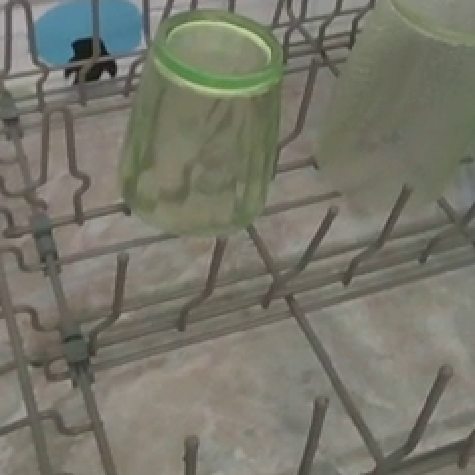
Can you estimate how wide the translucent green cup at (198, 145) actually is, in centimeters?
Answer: 7.3 cm
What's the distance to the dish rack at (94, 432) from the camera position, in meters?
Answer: 0.355 m
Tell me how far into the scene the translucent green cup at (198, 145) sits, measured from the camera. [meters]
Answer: 0.367 m
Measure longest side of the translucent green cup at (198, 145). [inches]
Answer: 4.5 in
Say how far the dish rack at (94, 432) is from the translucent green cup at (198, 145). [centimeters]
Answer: 14.1 cm
